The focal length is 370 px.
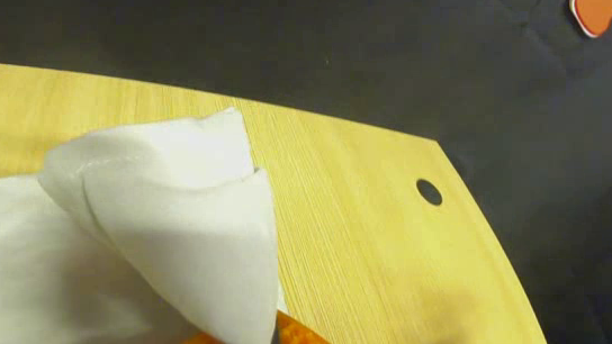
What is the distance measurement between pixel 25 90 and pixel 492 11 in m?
0.543

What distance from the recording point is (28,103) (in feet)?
0.934

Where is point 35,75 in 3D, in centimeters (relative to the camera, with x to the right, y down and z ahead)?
(-29.6, -12.3, 30.3)

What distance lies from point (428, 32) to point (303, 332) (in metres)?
0.382

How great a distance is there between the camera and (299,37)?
0.351 metres

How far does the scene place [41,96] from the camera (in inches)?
11.68

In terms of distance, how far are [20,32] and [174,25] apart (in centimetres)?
16.3

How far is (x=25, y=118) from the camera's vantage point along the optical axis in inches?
10.87

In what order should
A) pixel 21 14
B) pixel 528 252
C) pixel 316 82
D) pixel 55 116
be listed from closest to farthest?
pixel 21 14 < pixel 55 116 < pixel 316 82 < pixel 528 252

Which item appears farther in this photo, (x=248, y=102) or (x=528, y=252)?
(x=528, y=252)

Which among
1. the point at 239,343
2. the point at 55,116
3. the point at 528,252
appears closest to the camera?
the point at 239,343

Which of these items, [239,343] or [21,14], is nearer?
[239,343]

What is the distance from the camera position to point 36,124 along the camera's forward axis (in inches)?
11.04

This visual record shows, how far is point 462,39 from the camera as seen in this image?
1.285 feet

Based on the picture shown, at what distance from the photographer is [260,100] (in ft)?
1.417

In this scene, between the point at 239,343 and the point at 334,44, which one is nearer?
the point at 239,343

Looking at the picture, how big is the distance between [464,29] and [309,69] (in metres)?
0.201

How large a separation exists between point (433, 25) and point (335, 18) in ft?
0.399

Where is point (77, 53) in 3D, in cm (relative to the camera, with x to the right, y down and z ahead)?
(-23.5, -14.2, 30.1)

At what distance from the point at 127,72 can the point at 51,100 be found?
93mm

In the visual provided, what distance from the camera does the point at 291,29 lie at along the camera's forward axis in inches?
13.34

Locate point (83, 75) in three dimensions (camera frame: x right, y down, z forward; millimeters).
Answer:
(-246, -124, 335)

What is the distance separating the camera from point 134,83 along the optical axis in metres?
0.364
